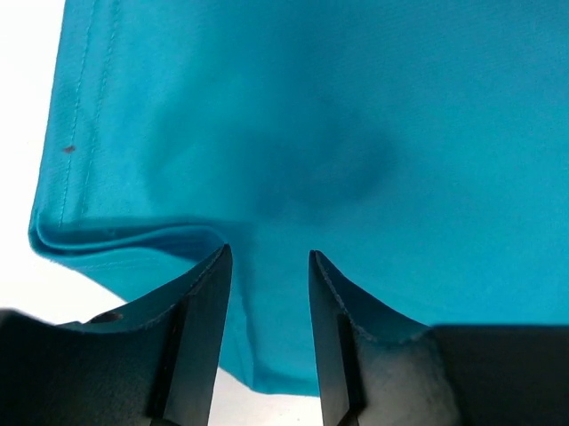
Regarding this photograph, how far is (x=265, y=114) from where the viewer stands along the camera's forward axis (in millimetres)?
150

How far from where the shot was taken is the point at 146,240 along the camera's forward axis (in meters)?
0.177

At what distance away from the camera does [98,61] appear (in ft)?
0.430

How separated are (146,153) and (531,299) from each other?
0.272m

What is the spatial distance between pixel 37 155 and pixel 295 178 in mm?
115

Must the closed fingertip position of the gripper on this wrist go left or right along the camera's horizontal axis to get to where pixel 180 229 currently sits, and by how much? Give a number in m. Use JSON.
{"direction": "left", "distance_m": 0.046}

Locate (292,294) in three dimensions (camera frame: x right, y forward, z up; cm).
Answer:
(0.6, 21.7, -4.9)

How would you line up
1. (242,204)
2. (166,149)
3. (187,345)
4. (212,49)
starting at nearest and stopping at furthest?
(187,345) → (212,49) → (166,149) → (242,204)

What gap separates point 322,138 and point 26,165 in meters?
0.133

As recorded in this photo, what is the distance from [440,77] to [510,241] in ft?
0.404

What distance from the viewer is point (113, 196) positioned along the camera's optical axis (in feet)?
0.536

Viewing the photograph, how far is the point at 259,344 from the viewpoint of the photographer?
23.8 cm

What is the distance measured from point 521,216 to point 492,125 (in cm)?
6.9

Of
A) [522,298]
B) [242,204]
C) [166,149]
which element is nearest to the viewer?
[166,149]

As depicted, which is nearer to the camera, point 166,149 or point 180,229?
point 166,149

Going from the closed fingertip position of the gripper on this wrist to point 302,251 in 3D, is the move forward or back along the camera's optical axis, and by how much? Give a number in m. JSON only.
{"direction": "forward", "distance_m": 0.048}

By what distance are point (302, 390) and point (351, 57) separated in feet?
0.788

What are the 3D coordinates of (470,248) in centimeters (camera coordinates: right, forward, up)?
(11.5, 21.2, -2.0)

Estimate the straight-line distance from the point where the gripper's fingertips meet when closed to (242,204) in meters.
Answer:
0.037

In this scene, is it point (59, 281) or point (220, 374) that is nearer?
point (59, 281)

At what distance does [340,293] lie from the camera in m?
0.095

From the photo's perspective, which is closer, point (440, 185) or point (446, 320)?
point (440, 185)

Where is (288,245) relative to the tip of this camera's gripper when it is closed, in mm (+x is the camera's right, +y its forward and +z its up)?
(9, 44, 1)

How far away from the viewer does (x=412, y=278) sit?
0.727ft

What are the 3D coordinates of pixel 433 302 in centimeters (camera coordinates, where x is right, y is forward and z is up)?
(10.3, 23.7, -6.0)

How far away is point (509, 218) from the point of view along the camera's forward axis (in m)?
0.202

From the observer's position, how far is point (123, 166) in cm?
15.6
